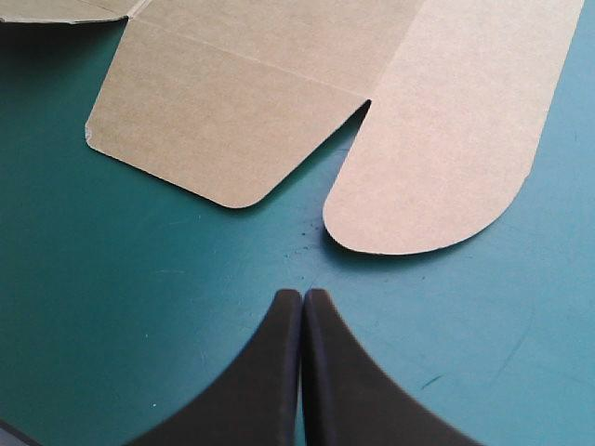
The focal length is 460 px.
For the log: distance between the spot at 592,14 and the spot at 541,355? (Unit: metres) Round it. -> 0.24m.
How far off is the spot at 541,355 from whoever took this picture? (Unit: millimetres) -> 222mm.
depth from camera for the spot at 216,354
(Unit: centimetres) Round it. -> 22cm.
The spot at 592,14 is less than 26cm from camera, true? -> No.
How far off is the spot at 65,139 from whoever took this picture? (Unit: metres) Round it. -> 0.28m.
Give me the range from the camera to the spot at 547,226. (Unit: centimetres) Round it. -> 25cm.
